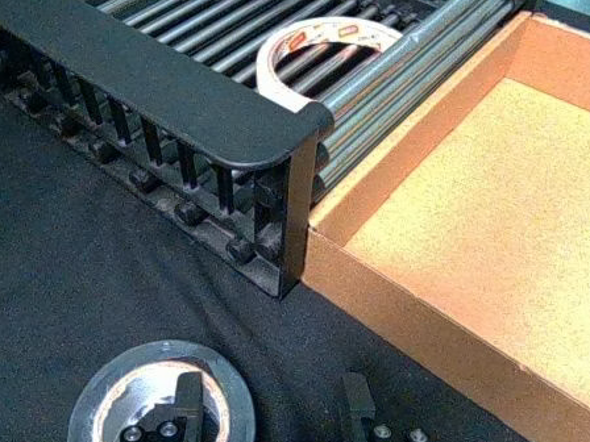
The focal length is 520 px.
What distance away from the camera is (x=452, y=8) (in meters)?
0.219

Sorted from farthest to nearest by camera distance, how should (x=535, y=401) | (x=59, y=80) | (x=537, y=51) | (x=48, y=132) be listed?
(x=537, y=51), (x=48, y=132), (x=59, y=80), (x=535, y=401)

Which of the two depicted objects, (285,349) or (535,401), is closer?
(535,401)

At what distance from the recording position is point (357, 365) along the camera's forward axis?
195mm

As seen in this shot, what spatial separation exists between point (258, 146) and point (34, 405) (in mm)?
127

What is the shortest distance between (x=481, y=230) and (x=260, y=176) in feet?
0.387

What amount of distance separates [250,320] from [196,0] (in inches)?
9.44

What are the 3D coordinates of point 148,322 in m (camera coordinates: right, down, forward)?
(-0.059, 0.041, 0.202)

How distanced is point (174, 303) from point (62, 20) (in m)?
0.115

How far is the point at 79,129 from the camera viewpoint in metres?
0.266

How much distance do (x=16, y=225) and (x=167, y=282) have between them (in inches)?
3.21

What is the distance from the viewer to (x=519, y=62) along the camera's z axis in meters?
0.312

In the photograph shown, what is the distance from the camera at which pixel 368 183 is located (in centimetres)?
21.7

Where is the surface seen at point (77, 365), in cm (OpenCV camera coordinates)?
(-8.3, 5.5, 18.9)

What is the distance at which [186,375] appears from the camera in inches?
6.78

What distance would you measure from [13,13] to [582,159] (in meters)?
0.266

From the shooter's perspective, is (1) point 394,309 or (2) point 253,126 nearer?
(2) point 253,126

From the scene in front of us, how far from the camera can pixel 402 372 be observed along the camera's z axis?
7.63 inches

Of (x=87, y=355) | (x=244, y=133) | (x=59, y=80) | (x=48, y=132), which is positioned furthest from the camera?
(x=48, y=132)

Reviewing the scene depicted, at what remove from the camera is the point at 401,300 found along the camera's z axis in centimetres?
17.9

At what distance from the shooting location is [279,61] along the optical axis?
1.005 feet

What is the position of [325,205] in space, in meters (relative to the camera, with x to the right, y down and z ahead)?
(0.011, -0.006, 0.199)

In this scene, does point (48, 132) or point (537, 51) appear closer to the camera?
point (48, 132)
